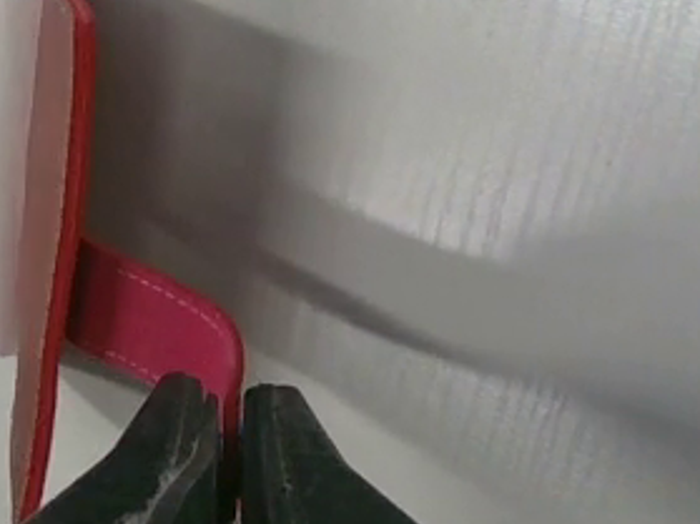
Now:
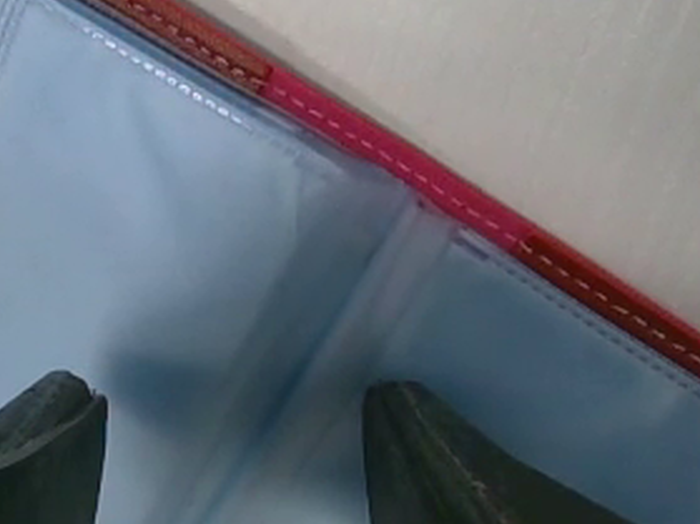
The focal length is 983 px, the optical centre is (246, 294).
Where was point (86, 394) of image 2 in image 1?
on the gripper
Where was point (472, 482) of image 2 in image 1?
on the gripper
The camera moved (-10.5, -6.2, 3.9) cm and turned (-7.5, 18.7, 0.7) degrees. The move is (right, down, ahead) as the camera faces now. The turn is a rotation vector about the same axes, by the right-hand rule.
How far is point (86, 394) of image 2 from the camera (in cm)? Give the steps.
Same point in image 1: it moves with the camera, so can't triangulate
Estimated depth ≈ 13.5 cm
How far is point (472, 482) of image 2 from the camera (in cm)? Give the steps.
Same point in image 1: it moves with the camera, so can't triangulate
Estimated depth ≈ 9.6 cm
